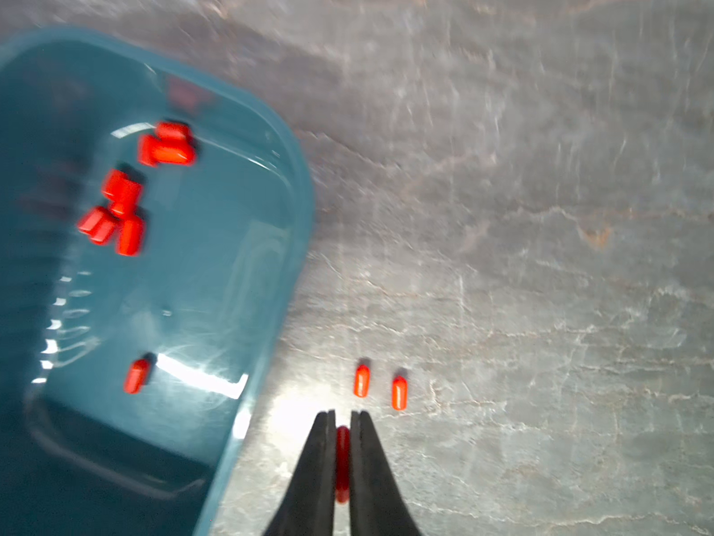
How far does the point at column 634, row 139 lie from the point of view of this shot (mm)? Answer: Roughly 199 millimeters from the viewpoint.
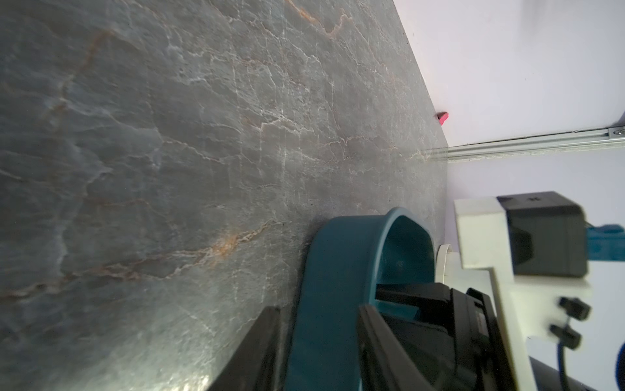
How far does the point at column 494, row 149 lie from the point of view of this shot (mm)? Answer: Roughly 665 millimeters from the viewpoint.
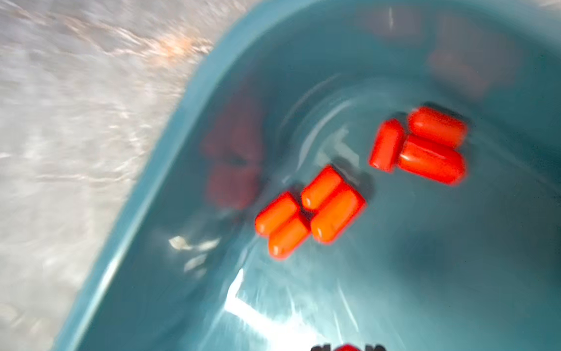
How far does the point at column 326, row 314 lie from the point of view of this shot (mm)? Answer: Roughly 134 millimeters from the viewpoint.
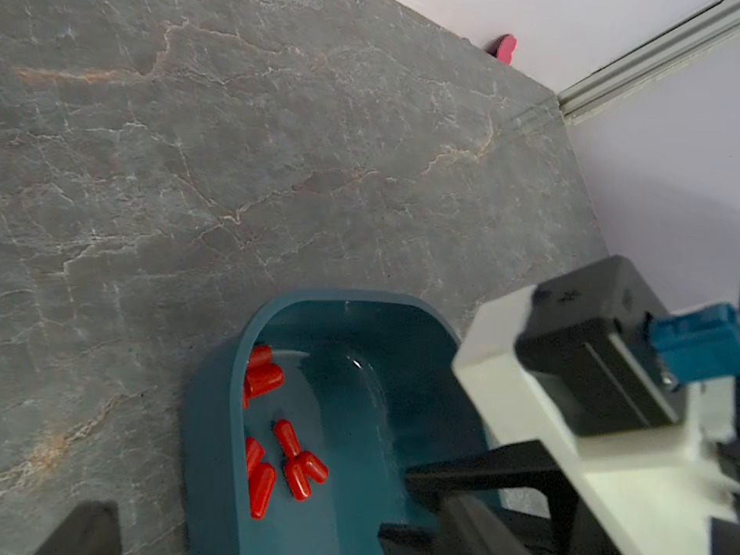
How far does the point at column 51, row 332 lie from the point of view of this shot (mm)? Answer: Roughly 204 millimeters from the viewpoint.
